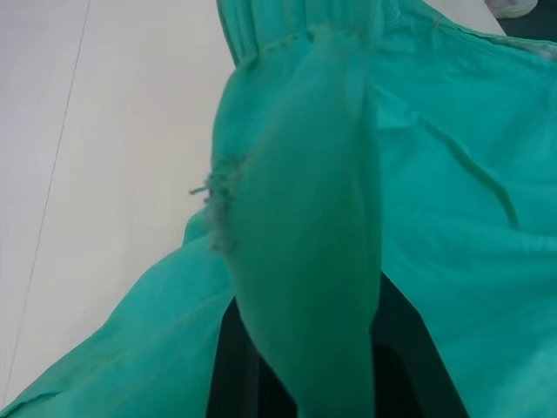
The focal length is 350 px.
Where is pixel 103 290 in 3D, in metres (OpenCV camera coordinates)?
(-0.117, 0.054, 0.225)

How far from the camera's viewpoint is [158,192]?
0.816 feet

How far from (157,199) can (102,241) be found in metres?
0.05

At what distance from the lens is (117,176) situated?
0.876 feet

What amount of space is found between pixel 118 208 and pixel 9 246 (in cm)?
9.8

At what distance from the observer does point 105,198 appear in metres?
0.26

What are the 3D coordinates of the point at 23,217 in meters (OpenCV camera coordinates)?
(-0.208, 0.006, 0.274)

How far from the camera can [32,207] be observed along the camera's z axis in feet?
0.91

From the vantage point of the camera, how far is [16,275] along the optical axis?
0.25m

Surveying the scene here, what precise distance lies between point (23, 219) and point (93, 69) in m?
0.17

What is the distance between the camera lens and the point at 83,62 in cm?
35.3

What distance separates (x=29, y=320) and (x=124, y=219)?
0.09m

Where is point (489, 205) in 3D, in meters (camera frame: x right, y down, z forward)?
(0.084, -0.001, 0.136)

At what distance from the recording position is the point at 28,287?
0.24 meters

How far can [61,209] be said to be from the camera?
0.27 m

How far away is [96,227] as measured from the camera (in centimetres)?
25.0
